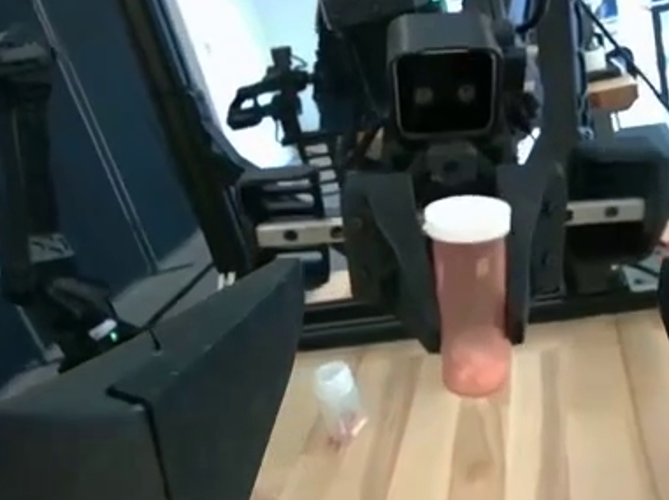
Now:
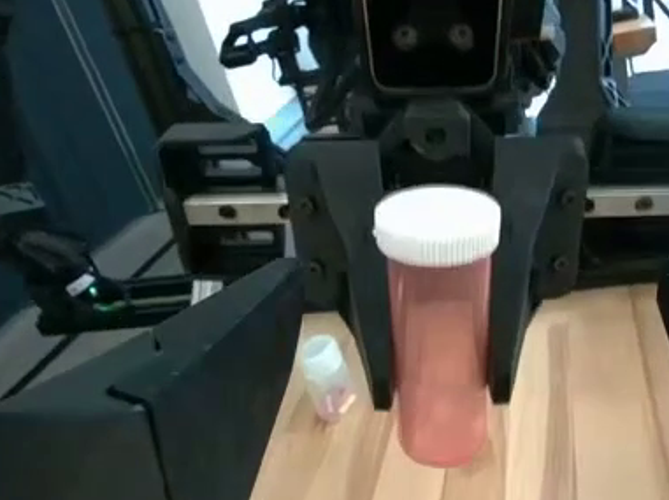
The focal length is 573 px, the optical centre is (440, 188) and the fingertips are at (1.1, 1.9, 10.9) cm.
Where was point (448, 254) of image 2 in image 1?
[476, 235]
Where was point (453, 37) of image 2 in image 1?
[460, 94]
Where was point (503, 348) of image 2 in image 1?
[516, 307]
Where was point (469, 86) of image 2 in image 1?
[473, 130]
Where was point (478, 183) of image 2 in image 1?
[490, 194]
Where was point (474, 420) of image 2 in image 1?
[499, 363]
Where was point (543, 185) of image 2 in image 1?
[535, 197]
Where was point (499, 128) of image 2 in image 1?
[498, 160]
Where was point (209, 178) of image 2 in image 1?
[271, 210]
